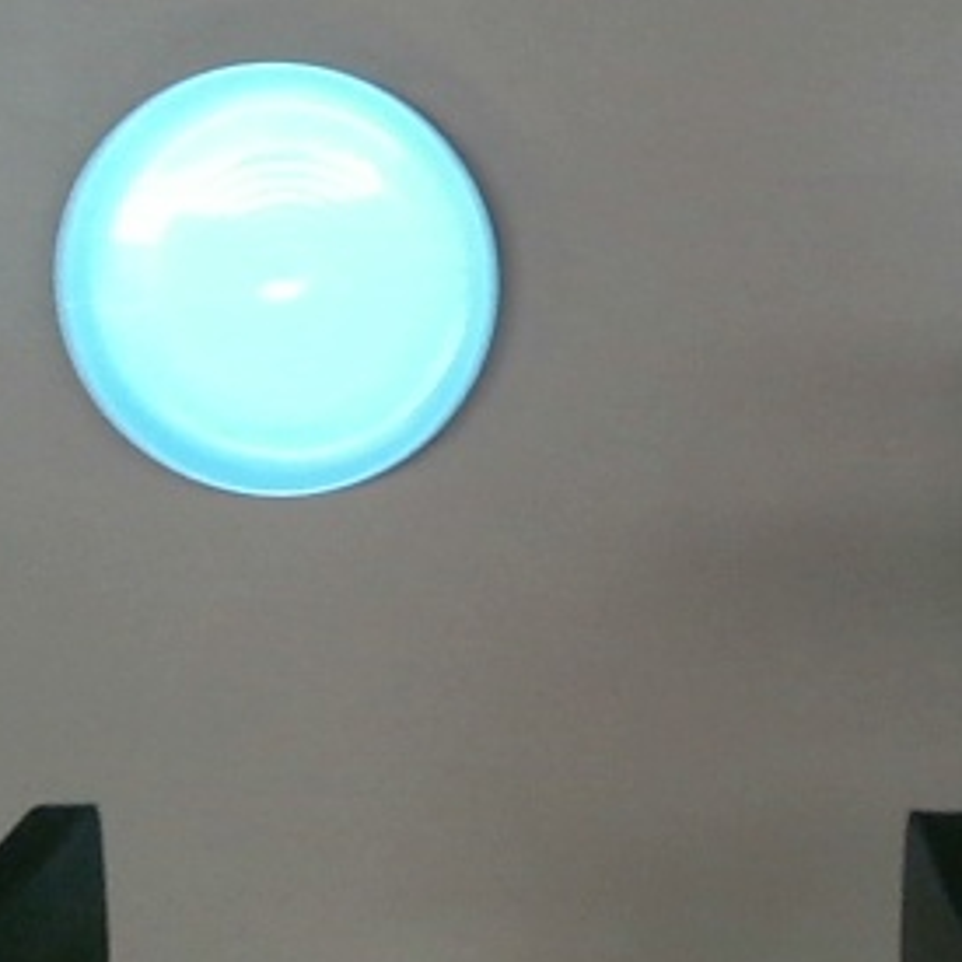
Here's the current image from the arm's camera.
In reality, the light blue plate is 188 millimeters wide.
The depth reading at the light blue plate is 592 millimeters.
